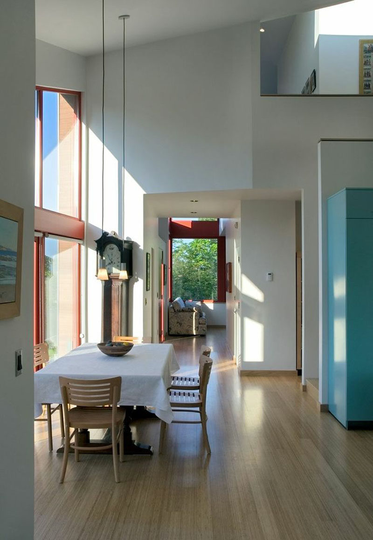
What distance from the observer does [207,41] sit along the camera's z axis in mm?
6566

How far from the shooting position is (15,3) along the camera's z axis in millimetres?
1994

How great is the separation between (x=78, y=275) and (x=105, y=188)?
1382mm

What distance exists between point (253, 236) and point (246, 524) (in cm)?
497

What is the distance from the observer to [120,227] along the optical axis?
22.5ft

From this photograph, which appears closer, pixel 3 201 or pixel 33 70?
pixel 3 201

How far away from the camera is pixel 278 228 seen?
7324 mm

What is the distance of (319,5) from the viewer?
6.33 m

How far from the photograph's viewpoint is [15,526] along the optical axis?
1.97 m

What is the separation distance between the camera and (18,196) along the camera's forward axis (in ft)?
6.72

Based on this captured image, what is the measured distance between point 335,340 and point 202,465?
85.5 inches

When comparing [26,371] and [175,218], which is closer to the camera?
[26,371]

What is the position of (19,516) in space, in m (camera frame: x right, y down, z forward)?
(-0.74, 1.09, 2.02)

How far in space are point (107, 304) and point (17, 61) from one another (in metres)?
4.87

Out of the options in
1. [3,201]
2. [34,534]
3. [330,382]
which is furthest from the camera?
[330,382]

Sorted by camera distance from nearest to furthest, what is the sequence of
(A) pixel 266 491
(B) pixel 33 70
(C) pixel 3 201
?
1. (C) pixel 3 201
2. (B) pixel 33 70
3. (A) pixel 266 491

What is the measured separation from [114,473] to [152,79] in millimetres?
5390

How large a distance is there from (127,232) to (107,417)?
368 centimetres

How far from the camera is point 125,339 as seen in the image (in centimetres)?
578

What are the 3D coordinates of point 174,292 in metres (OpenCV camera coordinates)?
(-0.39, 0.72, 14.80)

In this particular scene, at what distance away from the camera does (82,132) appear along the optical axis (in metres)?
6.86

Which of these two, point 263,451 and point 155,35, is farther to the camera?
point 155,35

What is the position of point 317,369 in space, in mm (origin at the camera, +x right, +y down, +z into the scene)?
(1839, 1393, 6418)
